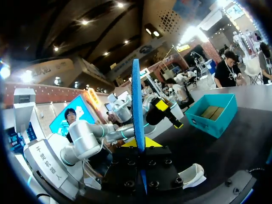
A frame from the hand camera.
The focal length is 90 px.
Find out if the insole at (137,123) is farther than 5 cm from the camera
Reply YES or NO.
YES
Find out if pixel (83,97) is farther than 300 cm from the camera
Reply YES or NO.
NO
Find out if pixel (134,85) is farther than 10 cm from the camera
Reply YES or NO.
NO
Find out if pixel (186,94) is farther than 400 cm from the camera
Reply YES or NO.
NO
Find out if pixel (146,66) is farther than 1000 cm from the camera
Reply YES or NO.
NO
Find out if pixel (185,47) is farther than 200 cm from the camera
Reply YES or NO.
YES
